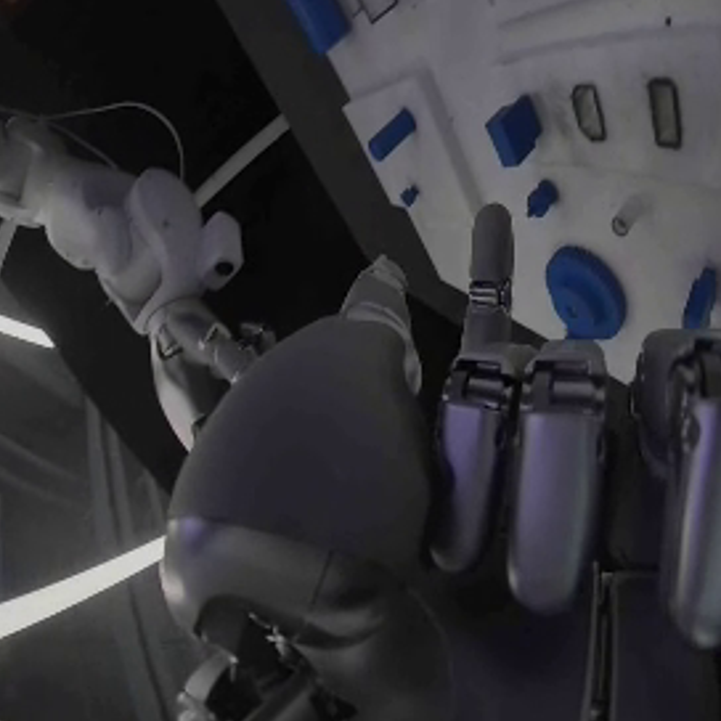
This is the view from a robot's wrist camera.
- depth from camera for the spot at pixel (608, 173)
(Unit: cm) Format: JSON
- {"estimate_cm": 14.6}
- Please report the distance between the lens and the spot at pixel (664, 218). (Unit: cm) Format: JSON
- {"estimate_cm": 13.0}
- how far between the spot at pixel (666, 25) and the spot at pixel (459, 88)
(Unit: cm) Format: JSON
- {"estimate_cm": 14.4}
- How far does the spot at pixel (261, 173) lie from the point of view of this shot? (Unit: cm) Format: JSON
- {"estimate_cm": 169.6}
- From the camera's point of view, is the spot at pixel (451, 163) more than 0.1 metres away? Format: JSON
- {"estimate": true}
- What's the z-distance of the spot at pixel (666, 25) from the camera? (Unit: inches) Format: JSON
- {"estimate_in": 2.9}
